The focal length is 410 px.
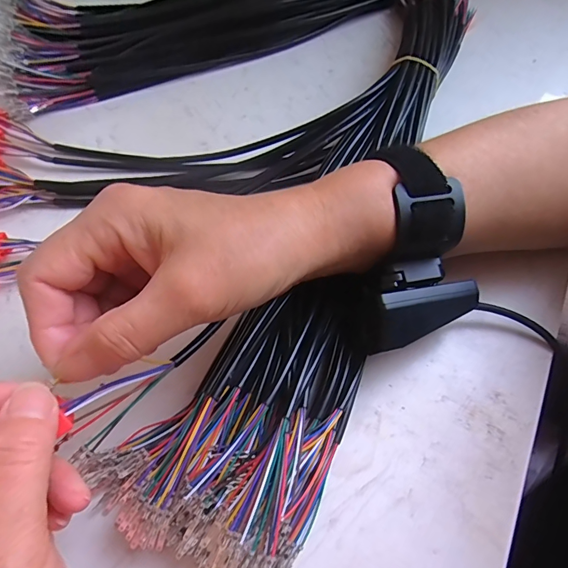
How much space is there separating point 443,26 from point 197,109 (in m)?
0.208

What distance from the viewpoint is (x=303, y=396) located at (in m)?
0.203

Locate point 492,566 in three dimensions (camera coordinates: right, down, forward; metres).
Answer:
(0.103, 0.139, 0.189)

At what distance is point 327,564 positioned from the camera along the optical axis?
0.189m

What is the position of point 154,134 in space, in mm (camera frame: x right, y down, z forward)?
(-103, -119, 336)

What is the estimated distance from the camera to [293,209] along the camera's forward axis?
17.2 cm

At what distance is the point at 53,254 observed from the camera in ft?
0.512

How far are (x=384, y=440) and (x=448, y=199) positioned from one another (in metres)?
0.131

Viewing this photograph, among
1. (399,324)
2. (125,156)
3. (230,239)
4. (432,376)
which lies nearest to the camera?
(230,239)

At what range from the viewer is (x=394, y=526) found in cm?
19.7

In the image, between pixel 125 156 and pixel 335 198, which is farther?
pixel 125 156

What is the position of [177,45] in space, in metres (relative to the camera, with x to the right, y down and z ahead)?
(-0.088, -0.196, 0.351)

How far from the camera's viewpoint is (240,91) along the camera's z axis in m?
0.358

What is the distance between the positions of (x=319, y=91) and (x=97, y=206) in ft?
0.857

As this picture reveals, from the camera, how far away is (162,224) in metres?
0.157

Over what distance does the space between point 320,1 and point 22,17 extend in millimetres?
256

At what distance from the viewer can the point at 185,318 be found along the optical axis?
153mm

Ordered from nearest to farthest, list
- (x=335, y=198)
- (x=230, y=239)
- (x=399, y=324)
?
(x=230, y=239) < (x=335, y=198) < (x=399, y=324)

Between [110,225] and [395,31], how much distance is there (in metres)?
0.369

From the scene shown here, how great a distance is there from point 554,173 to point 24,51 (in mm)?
394

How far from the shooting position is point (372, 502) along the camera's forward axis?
0.202 metres

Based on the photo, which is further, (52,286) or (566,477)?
(566,477)

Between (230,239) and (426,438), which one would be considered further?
(426,438)
